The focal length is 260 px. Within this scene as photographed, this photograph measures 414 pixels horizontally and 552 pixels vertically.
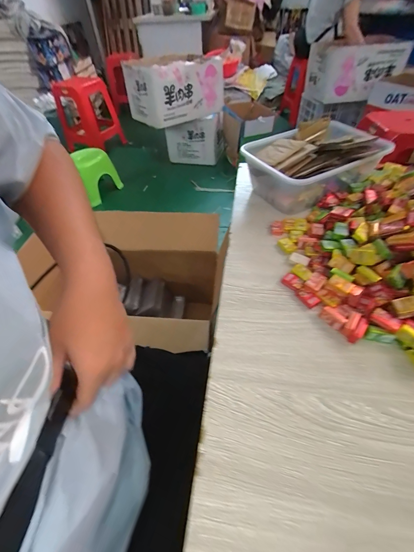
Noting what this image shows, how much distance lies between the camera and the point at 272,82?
221.7 centimetres

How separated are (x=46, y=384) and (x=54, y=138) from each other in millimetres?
300

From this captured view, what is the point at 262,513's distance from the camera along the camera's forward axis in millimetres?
196

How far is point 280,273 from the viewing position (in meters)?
0.352

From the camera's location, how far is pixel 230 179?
1699mm

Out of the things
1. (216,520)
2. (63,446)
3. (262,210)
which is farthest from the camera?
(262,210)

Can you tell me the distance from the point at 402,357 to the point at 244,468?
0.629 ft

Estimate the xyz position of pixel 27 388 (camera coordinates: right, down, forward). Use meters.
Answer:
(-0.141, 0.089, 0.207)

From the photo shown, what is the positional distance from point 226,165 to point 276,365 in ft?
5.933

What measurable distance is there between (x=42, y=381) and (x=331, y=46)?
187.8cm

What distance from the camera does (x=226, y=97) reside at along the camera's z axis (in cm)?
213.0

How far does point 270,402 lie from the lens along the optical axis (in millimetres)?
247

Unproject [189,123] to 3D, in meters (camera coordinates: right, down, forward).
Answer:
(-0.112, -0.993, 1.709)

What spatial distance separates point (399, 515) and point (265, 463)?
3.86 inches

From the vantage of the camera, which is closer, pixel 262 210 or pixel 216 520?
pixel 216 520

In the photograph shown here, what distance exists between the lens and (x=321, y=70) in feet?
5.184

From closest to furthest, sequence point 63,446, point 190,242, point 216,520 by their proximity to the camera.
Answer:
point 216,520 < point 63,446 < point 190,242

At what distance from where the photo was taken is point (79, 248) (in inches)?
11.64

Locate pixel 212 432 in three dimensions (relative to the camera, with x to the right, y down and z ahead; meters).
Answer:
(0.005, 0.137, 0.231)

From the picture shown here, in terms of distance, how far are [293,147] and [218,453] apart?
439 mm

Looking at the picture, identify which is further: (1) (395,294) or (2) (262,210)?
(2) (262,210)

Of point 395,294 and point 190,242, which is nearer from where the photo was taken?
point 395,294

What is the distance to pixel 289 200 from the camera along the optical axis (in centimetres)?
43.0
